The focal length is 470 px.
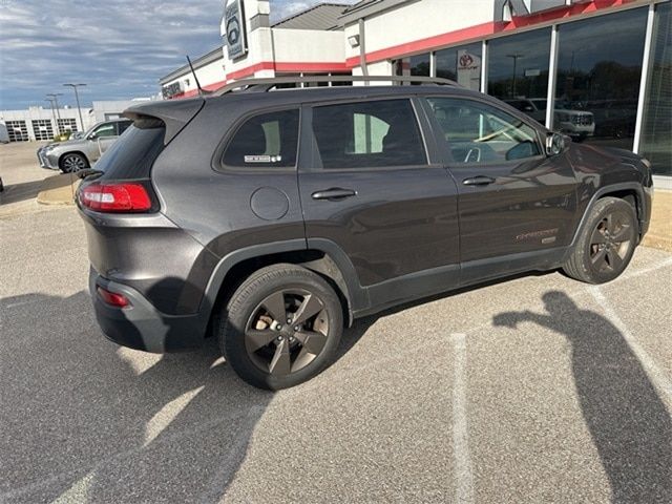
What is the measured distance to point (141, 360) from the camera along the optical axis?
3463 millimetres

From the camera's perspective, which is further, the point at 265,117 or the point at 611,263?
the point at 611,263

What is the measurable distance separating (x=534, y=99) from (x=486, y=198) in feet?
22.3

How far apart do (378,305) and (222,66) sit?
19.7 m

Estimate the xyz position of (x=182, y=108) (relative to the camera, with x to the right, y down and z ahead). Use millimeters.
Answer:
(-917, -854, 2822)

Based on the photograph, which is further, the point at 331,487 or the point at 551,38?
the point at 551,38

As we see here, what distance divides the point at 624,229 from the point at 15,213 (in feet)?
35.4

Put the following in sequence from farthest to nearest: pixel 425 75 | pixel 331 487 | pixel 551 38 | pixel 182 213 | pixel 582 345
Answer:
pixel 425 75 → pixel 551 38 → pixel 582 345 → pixel 182 213 → pixel 331 487

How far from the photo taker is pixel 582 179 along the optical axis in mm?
3945

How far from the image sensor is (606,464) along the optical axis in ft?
7.36

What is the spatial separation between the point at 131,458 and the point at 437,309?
99.9 inches

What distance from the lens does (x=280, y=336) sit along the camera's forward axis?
116 inches

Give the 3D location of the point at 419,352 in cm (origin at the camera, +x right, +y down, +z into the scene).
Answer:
(59, 71, 335)

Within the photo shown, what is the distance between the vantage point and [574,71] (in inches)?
326

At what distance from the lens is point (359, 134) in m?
3.23

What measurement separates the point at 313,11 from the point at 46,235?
47.7 feet

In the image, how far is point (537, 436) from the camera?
246cm

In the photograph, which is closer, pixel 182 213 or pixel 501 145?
pixel 182 213

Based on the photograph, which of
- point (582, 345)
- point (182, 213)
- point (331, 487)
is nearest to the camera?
point (331, 487)

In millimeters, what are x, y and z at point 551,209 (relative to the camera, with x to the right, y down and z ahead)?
(1738, -342, 3812)

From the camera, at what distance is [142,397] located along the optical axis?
9.88 feet

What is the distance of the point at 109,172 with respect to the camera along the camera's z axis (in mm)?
2785

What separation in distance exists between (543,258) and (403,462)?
2.34 meters
